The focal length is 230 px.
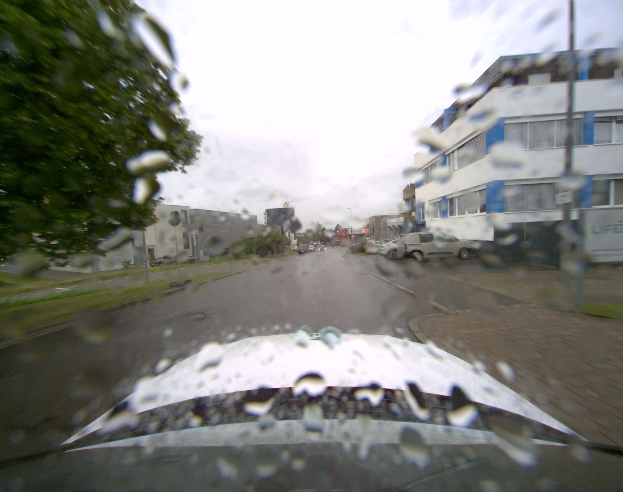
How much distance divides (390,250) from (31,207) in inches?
645

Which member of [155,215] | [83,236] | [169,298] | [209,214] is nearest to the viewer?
[83,236]

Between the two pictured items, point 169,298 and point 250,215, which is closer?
point 169,298

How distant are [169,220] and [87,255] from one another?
2.93 m

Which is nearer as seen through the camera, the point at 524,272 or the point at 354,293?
the point at 354,293

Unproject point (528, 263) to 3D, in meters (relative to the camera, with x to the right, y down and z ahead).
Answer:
(9.55, 0.85, 10.47)

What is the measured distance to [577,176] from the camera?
1230 centimetres

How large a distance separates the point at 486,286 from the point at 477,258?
7.86 metres

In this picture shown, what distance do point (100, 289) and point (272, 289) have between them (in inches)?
286

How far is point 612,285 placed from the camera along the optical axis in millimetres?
6488

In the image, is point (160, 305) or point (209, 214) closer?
point (160, 305)

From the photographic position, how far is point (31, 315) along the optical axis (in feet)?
18.5

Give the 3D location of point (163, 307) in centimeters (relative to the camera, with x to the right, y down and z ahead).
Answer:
(-393, 159, 600)

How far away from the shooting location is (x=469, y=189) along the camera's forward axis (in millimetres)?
14757

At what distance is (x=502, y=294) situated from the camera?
19.0ft

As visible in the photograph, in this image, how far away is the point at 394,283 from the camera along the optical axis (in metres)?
8.43

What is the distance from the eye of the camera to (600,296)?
5424 mm

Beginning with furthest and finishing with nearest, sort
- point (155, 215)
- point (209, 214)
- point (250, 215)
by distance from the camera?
point (250, 215) → point (209, 214) → point (155, 215)

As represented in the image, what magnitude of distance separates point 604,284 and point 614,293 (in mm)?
1339

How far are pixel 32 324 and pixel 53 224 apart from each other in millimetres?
2077

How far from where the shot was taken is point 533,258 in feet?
33.8

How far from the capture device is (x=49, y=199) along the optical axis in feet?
15.8

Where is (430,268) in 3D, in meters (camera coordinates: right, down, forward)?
(5.28, 1.10, 10.70)
